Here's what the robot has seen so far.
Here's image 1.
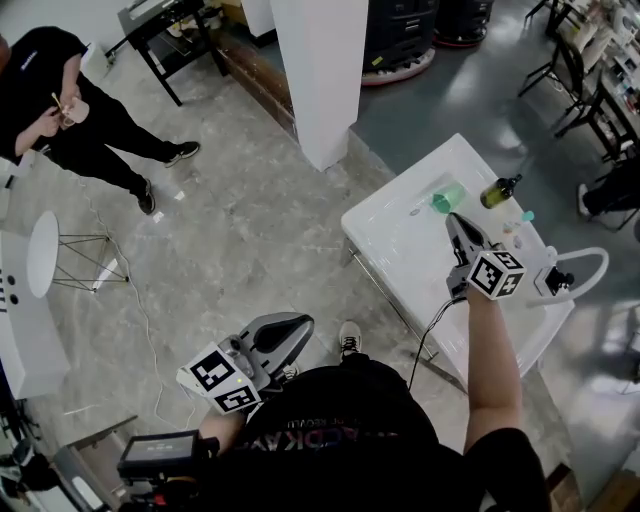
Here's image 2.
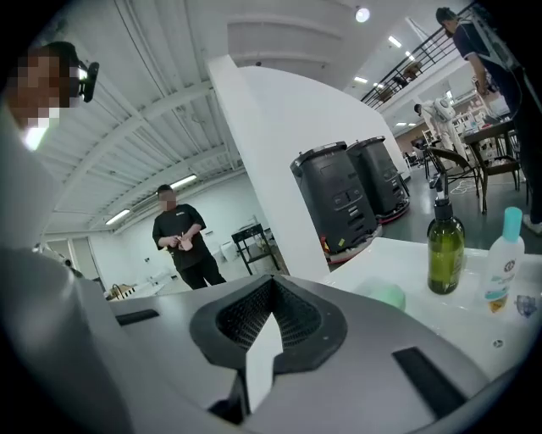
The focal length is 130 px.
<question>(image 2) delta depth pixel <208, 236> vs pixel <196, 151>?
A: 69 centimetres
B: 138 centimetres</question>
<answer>B: 138 centimetres</answer>
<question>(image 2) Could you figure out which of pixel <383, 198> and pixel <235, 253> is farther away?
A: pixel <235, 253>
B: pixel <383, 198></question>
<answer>A: pixel <235, 253></answer>
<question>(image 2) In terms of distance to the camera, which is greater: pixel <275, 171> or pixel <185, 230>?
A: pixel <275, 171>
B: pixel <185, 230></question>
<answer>B: pixel <185, 230></answer>
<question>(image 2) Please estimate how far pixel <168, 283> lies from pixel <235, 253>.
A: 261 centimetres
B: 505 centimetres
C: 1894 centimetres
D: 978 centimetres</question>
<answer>A: 261 centimetres</answer>
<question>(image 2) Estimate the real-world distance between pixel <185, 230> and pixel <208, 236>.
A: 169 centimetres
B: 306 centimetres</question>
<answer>B: 306 centimetres</answer>
